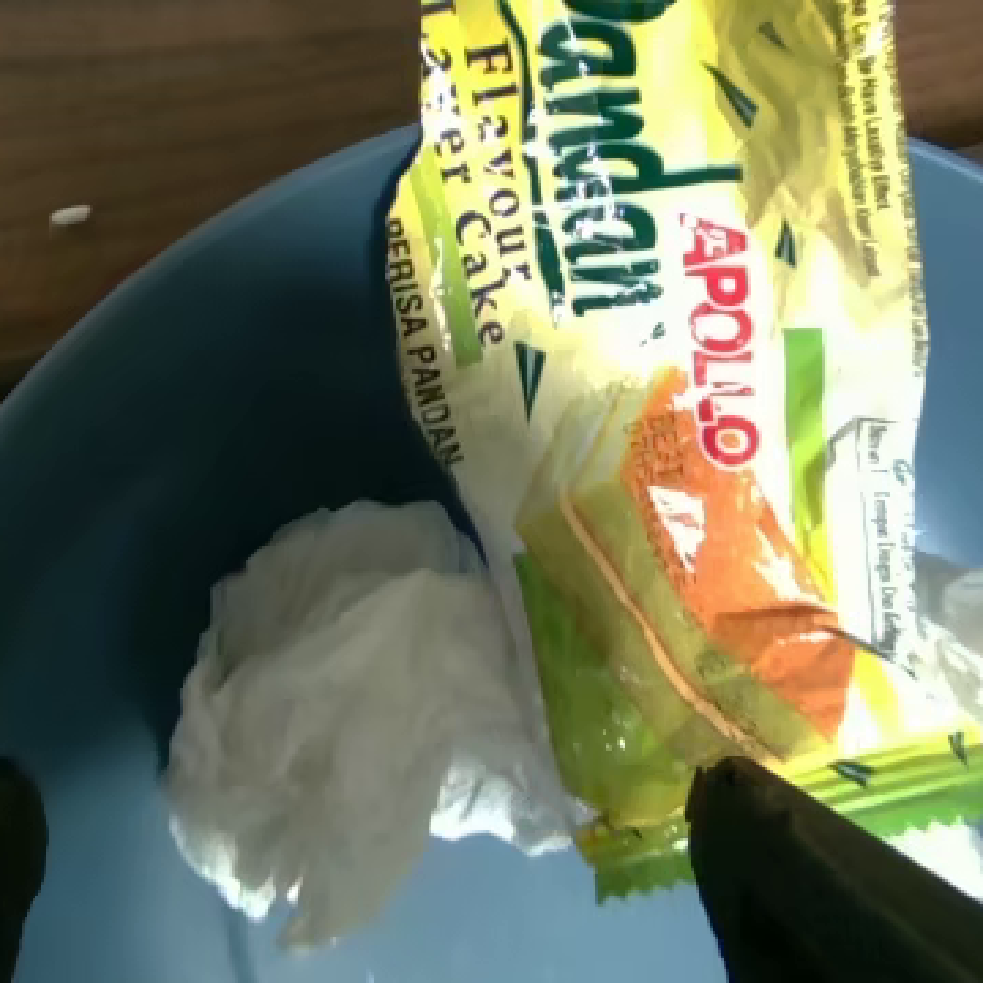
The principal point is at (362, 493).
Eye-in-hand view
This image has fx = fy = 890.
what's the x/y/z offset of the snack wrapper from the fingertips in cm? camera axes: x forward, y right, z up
(0.4, 3.4, 6.0)
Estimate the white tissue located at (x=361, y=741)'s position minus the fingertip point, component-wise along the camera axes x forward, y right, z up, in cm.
(0.8, 0.1, 0.5)
